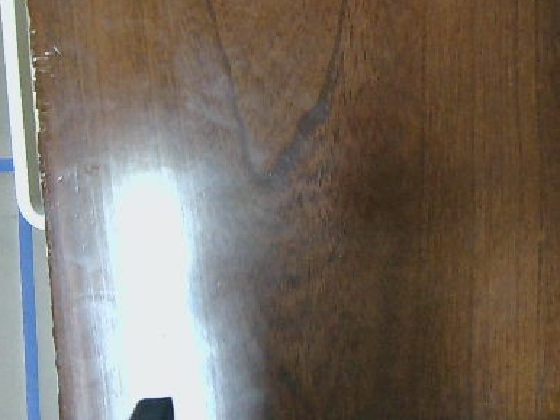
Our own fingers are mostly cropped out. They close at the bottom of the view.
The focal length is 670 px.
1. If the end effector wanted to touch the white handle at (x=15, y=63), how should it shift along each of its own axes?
left: 19.0 centimetres, then up: 9.1 centimetres, then forward: 23.4 centimetres
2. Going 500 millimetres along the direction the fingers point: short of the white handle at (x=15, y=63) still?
no
